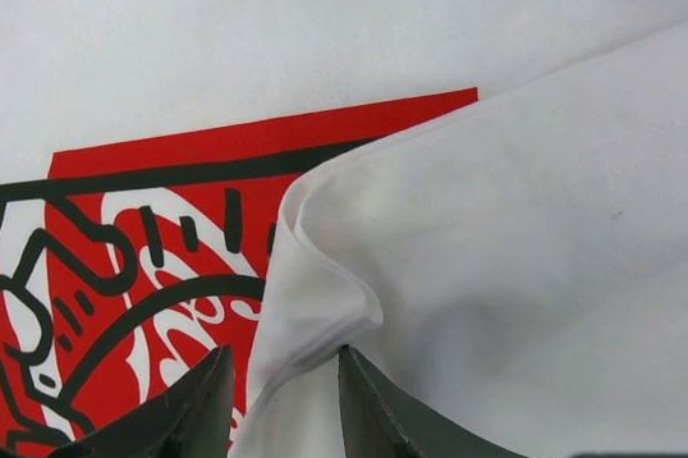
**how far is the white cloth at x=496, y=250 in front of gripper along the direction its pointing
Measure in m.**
approximately 0.017 metres

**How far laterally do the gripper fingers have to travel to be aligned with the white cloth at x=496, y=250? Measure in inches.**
2.3 inches to the right

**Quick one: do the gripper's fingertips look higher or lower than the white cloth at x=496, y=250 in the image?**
lower

